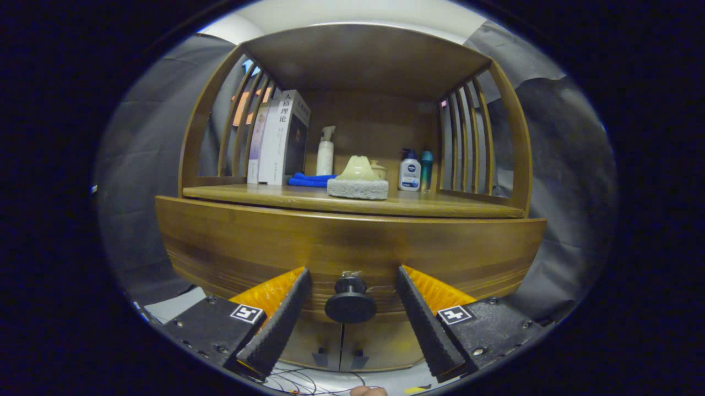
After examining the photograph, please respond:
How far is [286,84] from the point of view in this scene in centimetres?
41.1

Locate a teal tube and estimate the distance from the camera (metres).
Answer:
[427,169], 0.498 metres

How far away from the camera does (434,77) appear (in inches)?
12.78

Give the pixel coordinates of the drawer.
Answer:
[353, 248]

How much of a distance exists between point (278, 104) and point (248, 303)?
440mm

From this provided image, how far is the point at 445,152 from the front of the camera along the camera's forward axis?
469 mm

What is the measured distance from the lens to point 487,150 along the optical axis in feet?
0.895

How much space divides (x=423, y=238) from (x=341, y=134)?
0.452 m

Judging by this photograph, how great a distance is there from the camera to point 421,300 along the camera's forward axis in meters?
0.089

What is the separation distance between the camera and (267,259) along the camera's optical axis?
14.1 centimetres

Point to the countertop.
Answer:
[451, 208]

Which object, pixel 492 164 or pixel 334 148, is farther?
pixel 334 148

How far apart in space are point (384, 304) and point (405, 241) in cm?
8.4

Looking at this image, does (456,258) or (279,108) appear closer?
(456,258)

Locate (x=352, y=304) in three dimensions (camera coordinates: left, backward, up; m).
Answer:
(0.003, -0.101, -0.082)

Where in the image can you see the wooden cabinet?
[193,138]

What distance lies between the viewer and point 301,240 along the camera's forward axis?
141 mm

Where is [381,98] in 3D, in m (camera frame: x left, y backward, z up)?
(-0.079, -0.481, 0.381)

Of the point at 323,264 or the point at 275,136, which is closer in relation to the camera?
the point at 323,264

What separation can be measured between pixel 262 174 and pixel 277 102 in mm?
207

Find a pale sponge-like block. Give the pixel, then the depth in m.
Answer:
[357,188], 0.189 m

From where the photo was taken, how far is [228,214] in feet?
0.443

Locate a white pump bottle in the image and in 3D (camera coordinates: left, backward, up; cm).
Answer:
[325,150], at (8.6, -45.2, 15.1)
